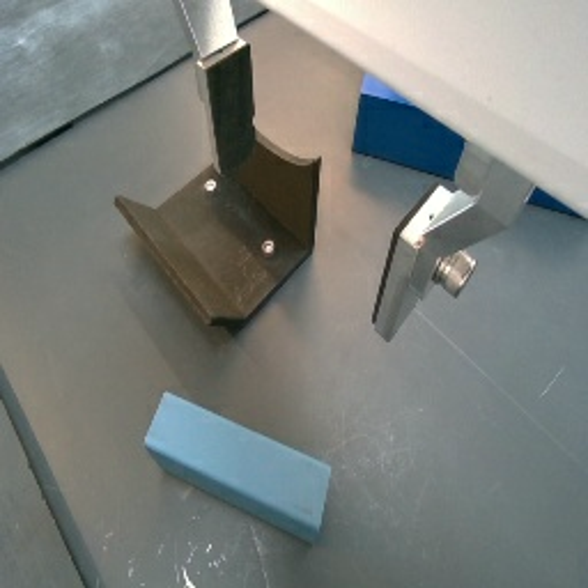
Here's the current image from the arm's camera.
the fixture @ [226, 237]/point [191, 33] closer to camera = Point [191, 33].
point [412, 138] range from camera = 33.0 centimetres.
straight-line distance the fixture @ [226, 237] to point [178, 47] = 23.3 centimetres.
